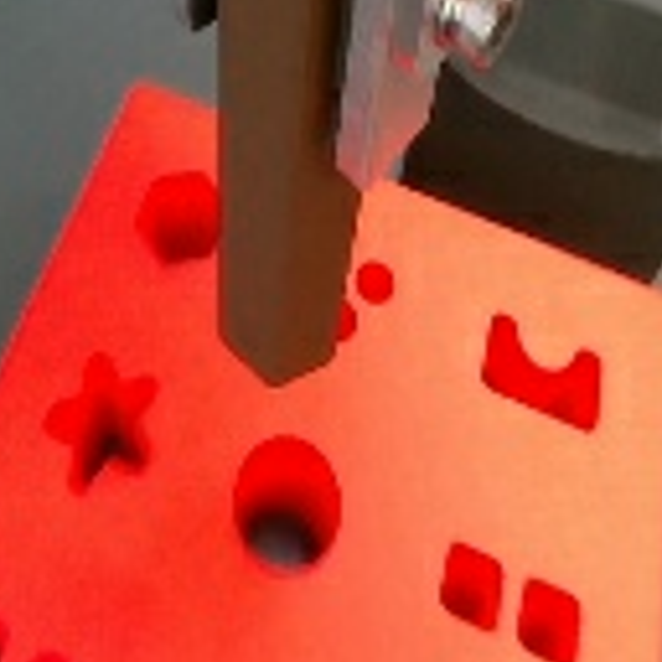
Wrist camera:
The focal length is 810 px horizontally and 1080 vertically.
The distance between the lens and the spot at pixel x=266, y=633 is 10 inches.
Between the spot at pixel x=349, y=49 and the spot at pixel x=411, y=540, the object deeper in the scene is the spot at pixel x=411, y=540.
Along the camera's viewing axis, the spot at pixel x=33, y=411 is 11 inches out.
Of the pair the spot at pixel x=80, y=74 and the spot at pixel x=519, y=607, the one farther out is the spot at pixel x=80, y=74.
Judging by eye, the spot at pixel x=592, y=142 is 14 inches from the camera.
